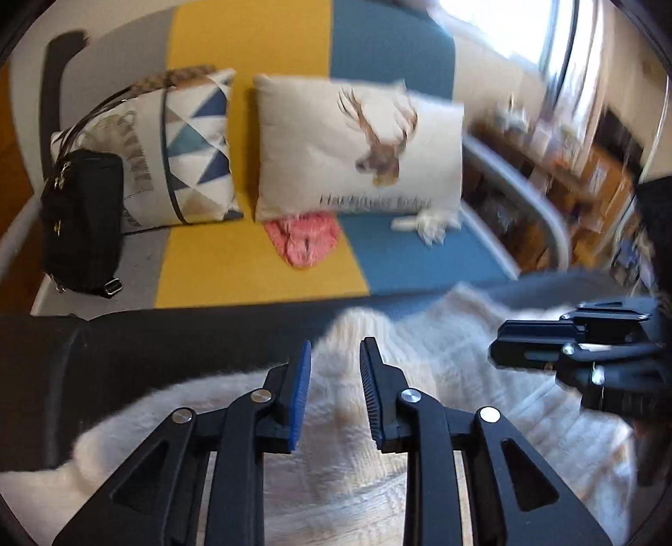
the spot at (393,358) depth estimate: 153 mm
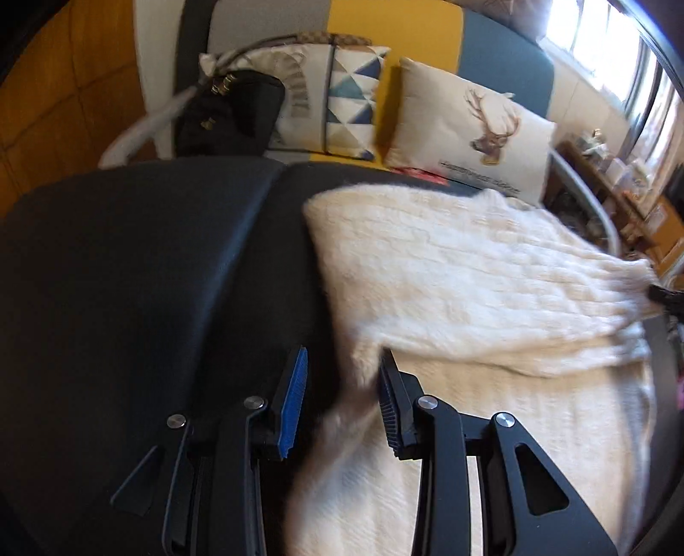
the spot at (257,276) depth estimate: 192 mm
